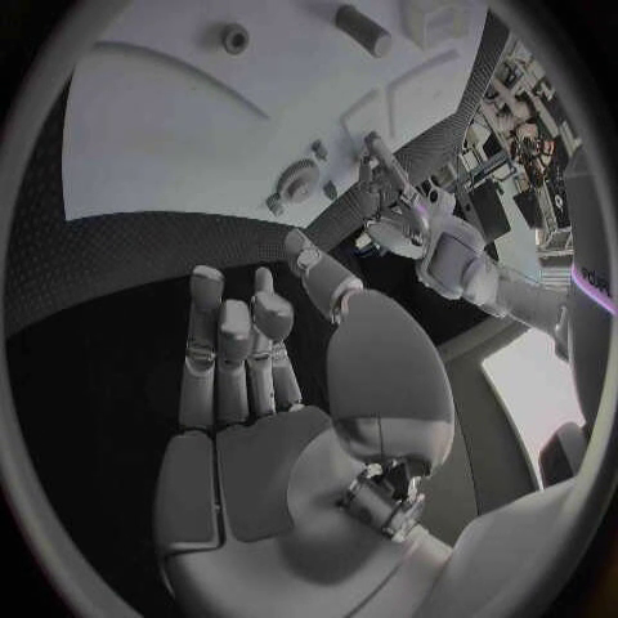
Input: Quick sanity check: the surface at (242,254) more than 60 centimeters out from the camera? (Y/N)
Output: N
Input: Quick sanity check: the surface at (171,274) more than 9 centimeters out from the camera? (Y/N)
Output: Y
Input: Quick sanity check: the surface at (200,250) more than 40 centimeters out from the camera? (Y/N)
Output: N
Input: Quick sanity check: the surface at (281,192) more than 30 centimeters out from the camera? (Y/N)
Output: N
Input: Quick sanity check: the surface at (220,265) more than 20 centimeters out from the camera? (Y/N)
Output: Y
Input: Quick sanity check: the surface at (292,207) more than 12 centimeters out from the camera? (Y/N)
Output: Y
